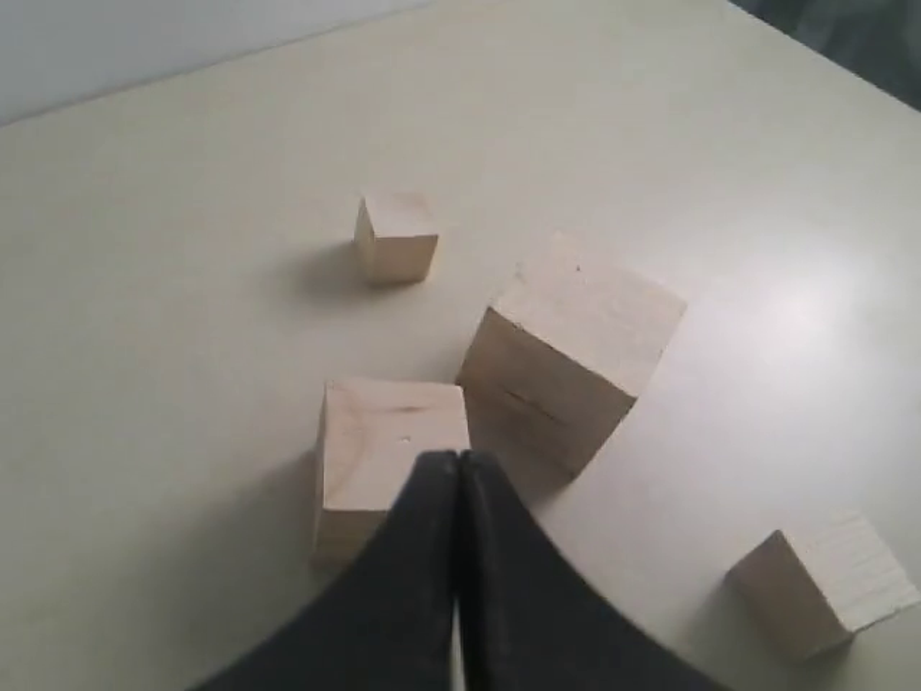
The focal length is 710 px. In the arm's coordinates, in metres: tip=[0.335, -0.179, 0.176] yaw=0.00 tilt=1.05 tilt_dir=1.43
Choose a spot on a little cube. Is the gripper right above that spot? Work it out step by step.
Little cube: pixel (395, 229)
Going straight down, the gripper lands: below the picture
Gap right in the picture ≈ 0.004 m
Gap up in the picture ≈ 0.238 m
Picture right, in the arm's axes = (cos(yaw), sin(yaw)) = (cos(0.00), sin(0.00)) = (1.000, 0.000)
Picture up, in the arm's axes = (-sin(yaw), cos(yaw)) = (0.000, 1.000)
Move = gap right × picture right + gap up × picture up = 0.004 × (1.000, 0.000) + 0.238 × (0.000, 1.000) = (0.004, 0.238) m
New position = tip + move = (0.335, -0.179) + (0.004, 0.238) = (0.339, 0.059) m
Distance to move = √(0.004² + 0.238²) = 0.238 m
Lined up (within 0.02 m)? 0.238 ≥ 0.02, so no
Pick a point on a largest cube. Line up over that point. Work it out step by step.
Largest cube: pixel (564, 353)
Going straight down, the gripper lands: below the picture
Gap right in the picture ≈ 0.081 m
Gap up in the picture ≈ 0.138 m
Picture right, in the arm's axes = (cos(yaw), sin(yaw)) = (cos(0.00), sin(0.00)) = (1.000, 0.000)
Picture up, in the arm's axes = (-sin(yaw), cos(yaw)) = (0.000, 1.000)
Move = gap right × picture right + gap up × picture up = 0.081 × (1.000, 0.000) + 0.138 × (0.000, 1.000) = (0.081, 0.138) m
New position = tip + move = (0.335, -0.179) + (0.081, 0.138) = (0.416, -0.041) m
Distance to move = √(0.081² + 0.138²) = 0.160 m
Lined up already (within 0.02 m)? 0.160 ≥ 0.02, so no
